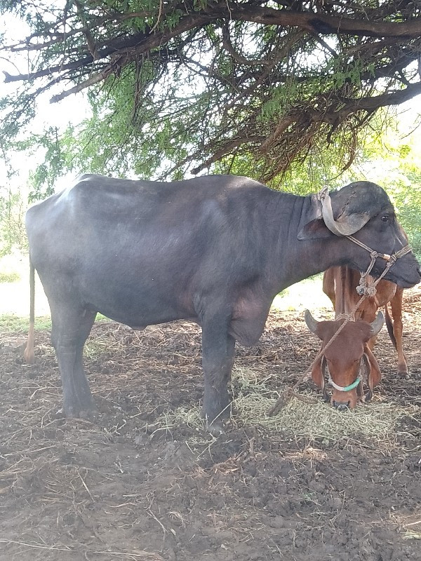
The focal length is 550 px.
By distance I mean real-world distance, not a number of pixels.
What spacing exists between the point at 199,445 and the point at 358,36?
15.0 feet

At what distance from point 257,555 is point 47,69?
450 cm

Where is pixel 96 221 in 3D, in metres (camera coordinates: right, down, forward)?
(-1.06, -0.55, 5.10)

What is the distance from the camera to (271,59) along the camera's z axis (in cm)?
581

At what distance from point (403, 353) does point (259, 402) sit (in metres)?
2.33

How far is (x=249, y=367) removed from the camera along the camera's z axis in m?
6.81

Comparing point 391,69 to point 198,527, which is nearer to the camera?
point 198,527

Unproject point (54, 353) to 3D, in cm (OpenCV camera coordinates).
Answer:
(-209, 97, 734)

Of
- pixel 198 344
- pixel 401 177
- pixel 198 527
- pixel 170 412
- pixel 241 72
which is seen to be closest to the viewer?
pixel 198 527

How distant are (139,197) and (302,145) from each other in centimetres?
327

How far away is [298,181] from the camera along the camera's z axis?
981 cm

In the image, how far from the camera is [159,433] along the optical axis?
4.87 meters

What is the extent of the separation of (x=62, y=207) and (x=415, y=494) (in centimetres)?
389

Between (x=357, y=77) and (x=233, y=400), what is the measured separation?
11.5 feet

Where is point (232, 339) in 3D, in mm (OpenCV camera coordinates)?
(199, 534, 4934)

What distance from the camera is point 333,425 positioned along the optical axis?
5027 millimetres

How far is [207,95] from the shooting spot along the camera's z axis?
6512 mm

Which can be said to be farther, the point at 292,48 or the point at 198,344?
the point at 198,344

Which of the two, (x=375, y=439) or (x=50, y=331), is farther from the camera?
(x=50, y=331)

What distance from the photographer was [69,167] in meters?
6.93

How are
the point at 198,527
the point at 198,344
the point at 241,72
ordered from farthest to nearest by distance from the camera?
1. the point at 198,344
2. the point at 241,72
3. the point at 198,527

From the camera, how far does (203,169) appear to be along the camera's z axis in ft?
25.8

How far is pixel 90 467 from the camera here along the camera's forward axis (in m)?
4.22
